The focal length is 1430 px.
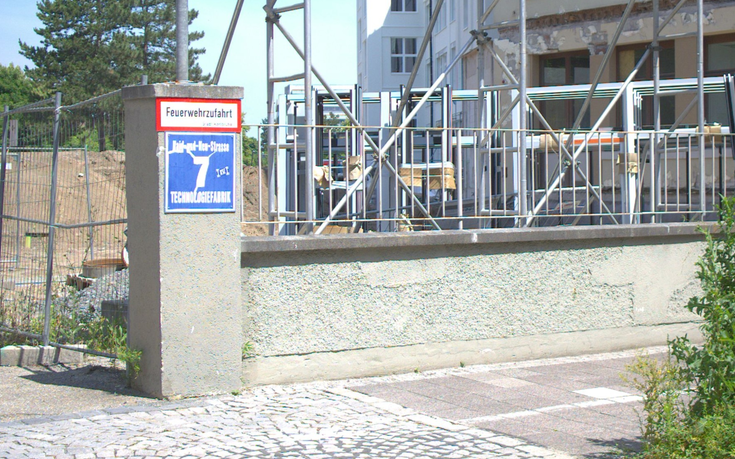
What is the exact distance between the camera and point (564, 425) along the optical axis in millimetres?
8560

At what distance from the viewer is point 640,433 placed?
8.18 metres

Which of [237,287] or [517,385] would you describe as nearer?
[237,287]

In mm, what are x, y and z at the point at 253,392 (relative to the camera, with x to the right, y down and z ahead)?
(-741, 1050, 9299)

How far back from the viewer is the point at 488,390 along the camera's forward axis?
9.56 m

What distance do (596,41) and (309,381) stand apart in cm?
2722

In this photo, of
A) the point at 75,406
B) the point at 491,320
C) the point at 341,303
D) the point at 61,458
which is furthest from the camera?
the point at 491,320

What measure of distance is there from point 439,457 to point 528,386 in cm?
219

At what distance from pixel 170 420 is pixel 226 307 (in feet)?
2.82

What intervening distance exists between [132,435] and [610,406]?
119 inches

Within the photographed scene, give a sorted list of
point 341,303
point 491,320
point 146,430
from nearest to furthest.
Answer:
point 146,430, point 341,303, point 491,320

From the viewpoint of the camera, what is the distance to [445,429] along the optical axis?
27.4 feet

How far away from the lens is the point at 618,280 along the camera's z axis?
11.0 metres

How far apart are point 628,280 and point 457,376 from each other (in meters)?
1.83

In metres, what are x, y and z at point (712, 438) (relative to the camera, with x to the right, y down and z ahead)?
(1.69, 1.02, 6.99)

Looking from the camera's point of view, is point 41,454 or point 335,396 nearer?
point 41,454

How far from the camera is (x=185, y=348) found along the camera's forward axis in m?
8.94

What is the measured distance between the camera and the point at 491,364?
10369 mm

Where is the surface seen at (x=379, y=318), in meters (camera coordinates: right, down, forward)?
(0.08, 0.61, 9.84)

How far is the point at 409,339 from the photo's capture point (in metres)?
10.0

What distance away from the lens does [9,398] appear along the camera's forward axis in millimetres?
9160

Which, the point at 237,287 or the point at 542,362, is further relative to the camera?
the point at 542,362

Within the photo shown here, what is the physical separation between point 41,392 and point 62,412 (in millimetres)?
749
